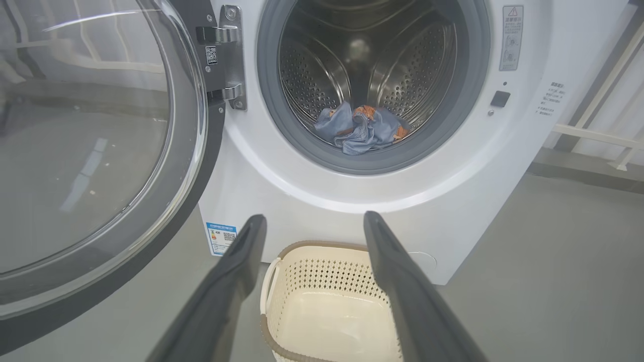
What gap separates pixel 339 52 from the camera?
24.41 inches

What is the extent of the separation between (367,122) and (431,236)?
25.5 cm

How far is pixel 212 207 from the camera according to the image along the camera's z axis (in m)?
0.476

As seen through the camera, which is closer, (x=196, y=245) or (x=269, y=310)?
(x=269, y=310)

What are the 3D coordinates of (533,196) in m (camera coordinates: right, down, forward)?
(0.837, 0.079, 0.940)

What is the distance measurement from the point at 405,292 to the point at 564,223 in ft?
3.688

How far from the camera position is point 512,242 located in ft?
2.346

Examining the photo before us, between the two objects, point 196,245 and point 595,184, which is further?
point 595,184

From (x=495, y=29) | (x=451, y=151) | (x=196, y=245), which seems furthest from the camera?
(x=196, y=245)

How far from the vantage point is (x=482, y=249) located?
0.675 meters

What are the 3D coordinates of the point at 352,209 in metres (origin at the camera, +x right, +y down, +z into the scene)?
(0.059, 0.062, 0.458)

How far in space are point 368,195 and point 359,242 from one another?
10.6 centimetres

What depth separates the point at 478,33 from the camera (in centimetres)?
29.8

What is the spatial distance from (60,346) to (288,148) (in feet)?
1.732

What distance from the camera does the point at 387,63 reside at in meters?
0.632

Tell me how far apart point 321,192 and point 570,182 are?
1.304m

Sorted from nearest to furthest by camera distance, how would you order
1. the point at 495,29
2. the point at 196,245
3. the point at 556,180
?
the point at 495,29 → the point at 196,245 → the point at 556,180

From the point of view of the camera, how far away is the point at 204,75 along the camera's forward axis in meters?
0.280

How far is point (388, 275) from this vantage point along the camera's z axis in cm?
7.7

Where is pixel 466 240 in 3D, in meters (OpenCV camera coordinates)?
(0.284, 0.124, 0.472)

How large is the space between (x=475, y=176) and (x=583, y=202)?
3.228 ft

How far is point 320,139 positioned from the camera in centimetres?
44.8
